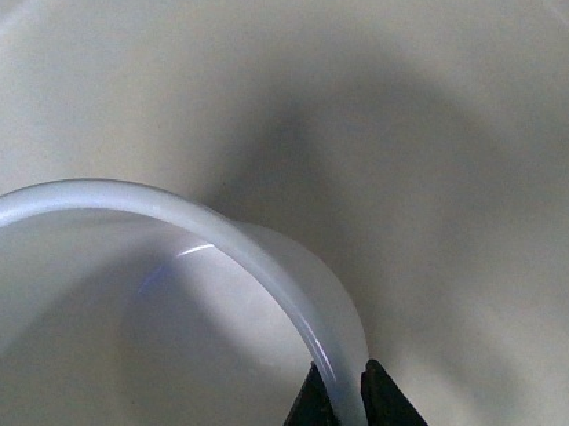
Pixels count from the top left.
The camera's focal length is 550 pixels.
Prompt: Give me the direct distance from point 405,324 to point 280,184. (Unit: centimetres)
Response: Just about 5.9 cm.

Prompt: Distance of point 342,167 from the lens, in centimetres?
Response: It's 17.6 cm away.

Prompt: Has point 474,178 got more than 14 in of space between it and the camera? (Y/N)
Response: N

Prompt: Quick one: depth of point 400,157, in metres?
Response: It's 0.174 m away.

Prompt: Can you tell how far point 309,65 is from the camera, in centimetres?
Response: Maybe 18.3 cm.

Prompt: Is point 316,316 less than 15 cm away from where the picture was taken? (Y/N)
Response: Y

